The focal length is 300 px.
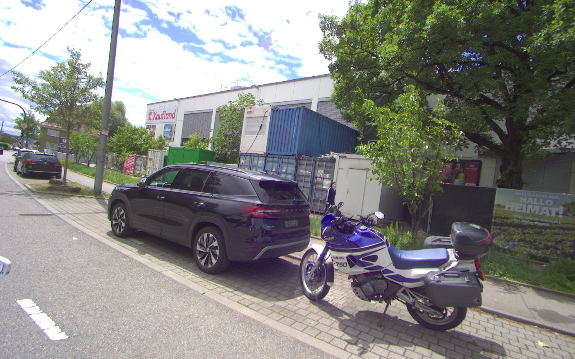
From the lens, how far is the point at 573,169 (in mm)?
17421

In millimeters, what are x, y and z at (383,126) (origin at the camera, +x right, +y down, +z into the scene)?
(2127, -1322, 6668)

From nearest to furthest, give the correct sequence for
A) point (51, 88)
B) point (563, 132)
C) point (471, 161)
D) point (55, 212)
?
point (563, 132) → point (55, 212) → point (51, 88) → point (471, 161)

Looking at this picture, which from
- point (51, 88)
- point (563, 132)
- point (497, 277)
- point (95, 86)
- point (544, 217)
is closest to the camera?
point (497, 277)

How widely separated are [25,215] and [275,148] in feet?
37.6

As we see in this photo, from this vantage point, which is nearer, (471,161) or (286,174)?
(286,174)

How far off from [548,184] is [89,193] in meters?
24.8

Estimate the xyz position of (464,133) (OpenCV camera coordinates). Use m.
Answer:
(3.67, -1.10, 6.19)

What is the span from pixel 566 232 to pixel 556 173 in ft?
42.6

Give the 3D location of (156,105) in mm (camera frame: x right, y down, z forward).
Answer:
(-21986, -13173, 49046)

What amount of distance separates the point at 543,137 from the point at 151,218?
30.7 ft

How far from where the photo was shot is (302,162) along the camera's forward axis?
15.4 metres

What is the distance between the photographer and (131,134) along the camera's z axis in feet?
128

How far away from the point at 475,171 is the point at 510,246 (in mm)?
13427

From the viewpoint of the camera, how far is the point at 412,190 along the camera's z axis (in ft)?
24.6

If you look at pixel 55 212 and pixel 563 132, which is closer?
pixel 563 132

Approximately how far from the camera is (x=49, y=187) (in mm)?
12874

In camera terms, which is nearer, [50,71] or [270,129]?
[50,71]

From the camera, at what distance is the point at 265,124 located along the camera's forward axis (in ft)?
57.4

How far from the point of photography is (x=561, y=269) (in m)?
6.04

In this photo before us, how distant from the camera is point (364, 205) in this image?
1288 centimetres

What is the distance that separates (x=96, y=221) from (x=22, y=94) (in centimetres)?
869

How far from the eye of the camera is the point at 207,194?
489 centimetres
